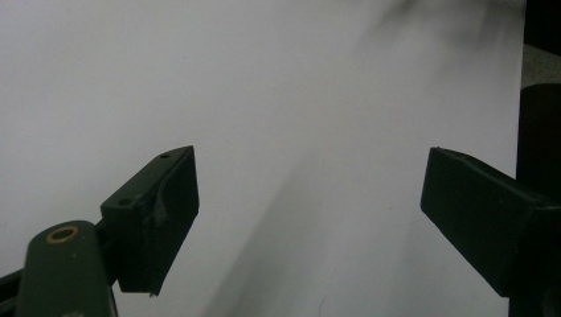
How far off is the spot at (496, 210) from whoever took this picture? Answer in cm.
Approximately 7.1 centimeters
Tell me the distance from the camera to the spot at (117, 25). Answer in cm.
Approximately 24.0 centimeters
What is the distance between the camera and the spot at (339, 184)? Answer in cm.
Approximately 17.6 centimeters
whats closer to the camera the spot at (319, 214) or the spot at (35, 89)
The spot at (319, 214)
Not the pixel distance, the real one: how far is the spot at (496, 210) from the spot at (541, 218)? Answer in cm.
Approximately 0.9 centimeters
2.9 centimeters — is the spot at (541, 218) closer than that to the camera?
No
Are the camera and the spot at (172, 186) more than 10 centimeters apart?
No
